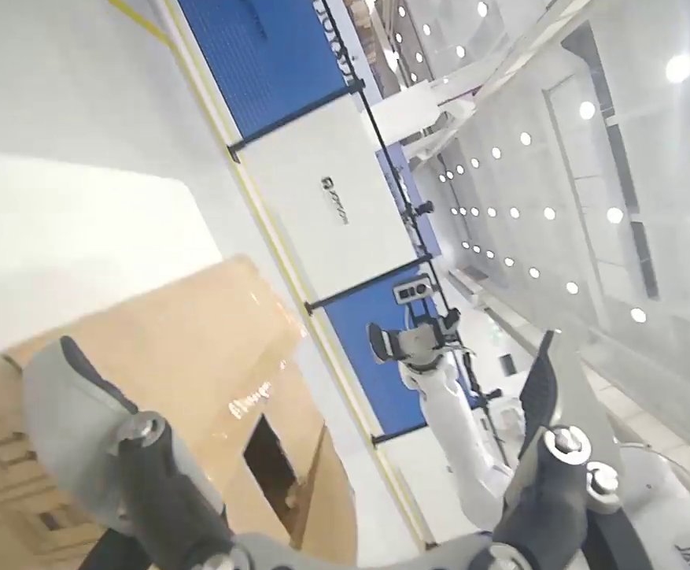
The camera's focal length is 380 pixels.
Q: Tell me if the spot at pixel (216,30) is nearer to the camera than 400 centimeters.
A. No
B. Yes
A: B
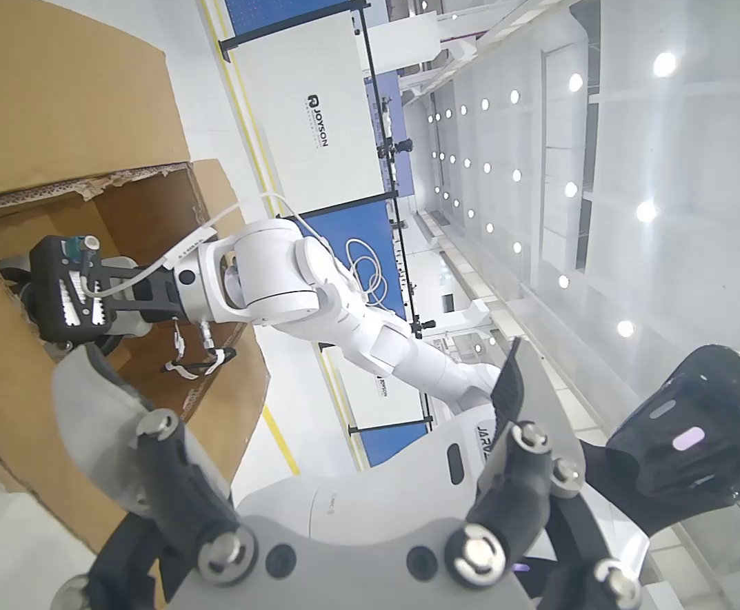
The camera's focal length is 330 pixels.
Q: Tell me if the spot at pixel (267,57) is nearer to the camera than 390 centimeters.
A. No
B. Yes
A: B
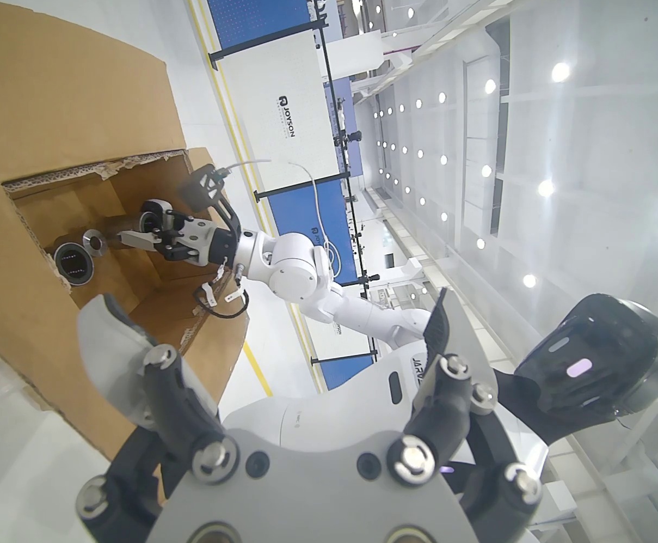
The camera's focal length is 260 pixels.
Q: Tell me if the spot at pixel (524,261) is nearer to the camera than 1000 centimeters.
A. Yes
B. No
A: A
